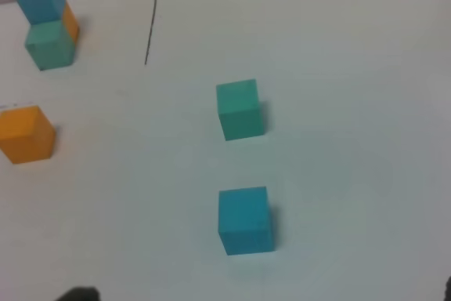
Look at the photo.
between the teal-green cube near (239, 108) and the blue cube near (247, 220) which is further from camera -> teal-green cube
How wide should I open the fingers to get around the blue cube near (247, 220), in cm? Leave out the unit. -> 4.2
